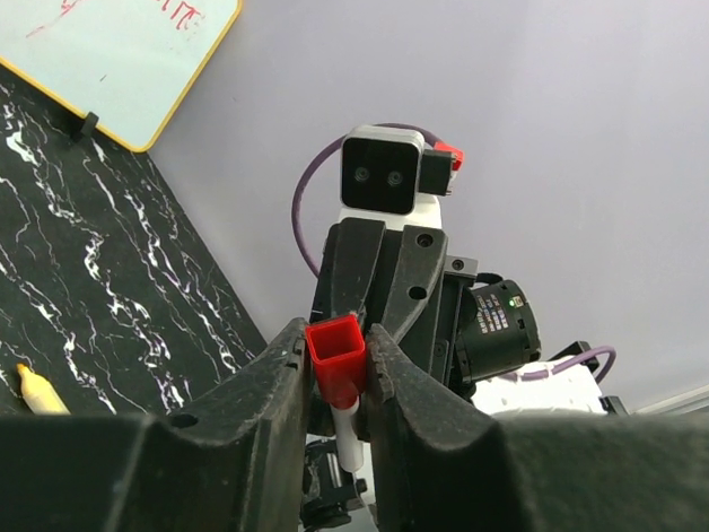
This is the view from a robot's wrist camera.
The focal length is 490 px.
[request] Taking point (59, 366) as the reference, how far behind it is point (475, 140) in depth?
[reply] roughly 26.2 centimeters
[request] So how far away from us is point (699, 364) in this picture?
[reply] roughly 72.8 centimeters
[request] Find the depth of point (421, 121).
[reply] roughly 71.0 centimeters
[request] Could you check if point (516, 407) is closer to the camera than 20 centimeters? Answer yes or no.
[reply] no
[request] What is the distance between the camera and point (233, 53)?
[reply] roughly 73.2 centimeters
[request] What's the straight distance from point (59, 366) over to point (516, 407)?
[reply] roughly 41.1 centimeters
